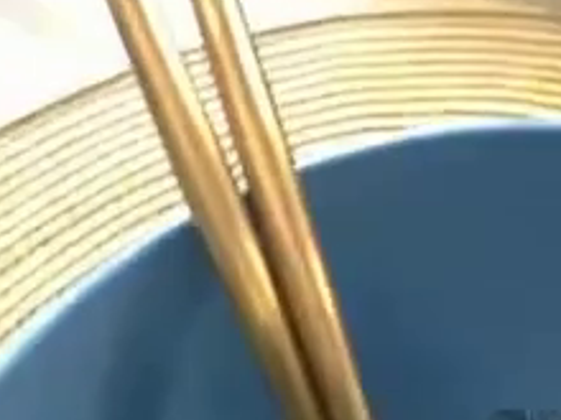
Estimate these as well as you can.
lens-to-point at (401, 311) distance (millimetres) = 142
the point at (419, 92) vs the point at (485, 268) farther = point at (419, 92)
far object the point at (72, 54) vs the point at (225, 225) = point at (72, 54)
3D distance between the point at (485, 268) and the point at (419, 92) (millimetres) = 102
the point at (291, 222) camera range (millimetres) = 122
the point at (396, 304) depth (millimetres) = 141
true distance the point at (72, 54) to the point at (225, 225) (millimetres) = 154
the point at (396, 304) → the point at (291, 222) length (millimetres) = 30
